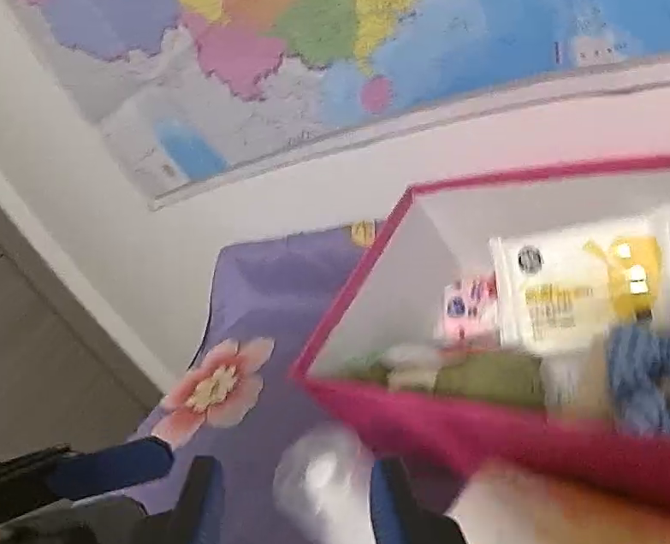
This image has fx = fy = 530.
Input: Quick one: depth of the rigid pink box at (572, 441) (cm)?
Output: approximately 18.5 cm
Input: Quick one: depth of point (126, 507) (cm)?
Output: approximately 14.2 cm
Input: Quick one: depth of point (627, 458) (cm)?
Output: approximately 17.0 cm
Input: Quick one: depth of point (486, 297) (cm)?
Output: approximately 36.4 cm
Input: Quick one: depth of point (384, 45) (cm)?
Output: approximately 37.6 cm
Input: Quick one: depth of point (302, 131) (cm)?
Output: approximately 49.7 cm
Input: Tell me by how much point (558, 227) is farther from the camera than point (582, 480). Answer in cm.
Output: approximately 13.5 cm
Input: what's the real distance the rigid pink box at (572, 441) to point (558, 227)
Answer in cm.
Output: approximately 18.9 cm
